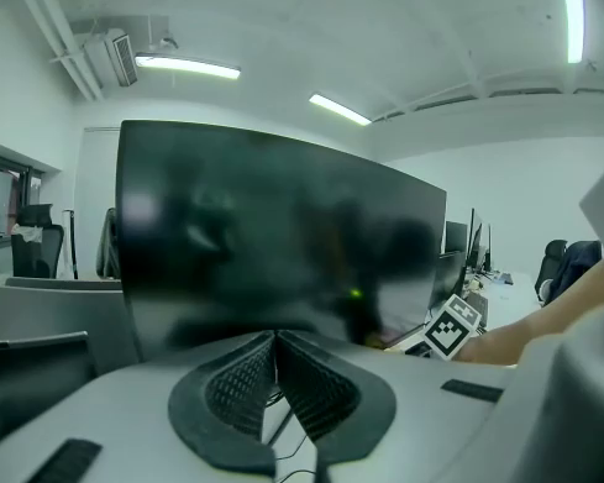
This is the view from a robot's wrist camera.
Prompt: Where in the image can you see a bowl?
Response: I don't see a bowl.

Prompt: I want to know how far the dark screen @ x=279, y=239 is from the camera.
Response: 0.209 m

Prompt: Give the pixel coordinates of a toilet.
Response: The camera can't see the toilet from here.

